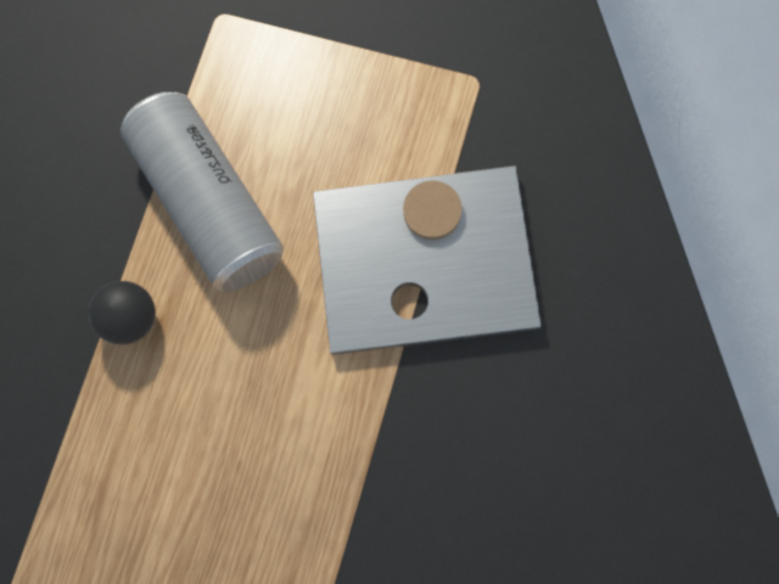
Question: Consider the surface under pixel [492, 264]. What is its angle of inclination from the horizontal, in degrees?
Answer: 0

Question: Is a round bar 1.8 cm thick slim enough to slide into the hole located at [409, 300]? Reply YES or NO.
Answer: YES

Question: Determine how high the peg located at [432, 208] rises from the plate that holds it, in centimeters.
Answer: 0.8

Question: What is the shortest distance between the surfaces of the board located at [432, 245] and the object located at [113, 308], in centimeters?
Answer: 11.3

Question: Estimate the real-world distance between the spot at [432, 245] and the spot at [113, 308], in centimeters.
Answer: 21.2

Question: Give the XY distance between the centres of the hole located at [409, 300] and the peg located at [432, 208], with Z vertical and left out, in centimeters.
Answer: 6.3

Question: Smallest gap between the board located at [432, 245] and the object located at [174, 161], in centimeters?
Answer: 2.4

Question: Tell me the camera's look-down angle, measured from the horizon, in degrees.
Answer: 79

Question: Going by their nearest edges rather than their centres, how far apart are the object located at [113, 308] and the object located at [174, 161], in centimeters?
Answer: 3.9

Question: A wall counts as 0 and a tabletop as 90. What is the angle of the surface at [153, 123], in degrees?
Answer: 87

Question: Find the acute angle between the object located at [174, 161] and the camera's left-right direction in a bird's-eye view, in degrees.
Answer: 57

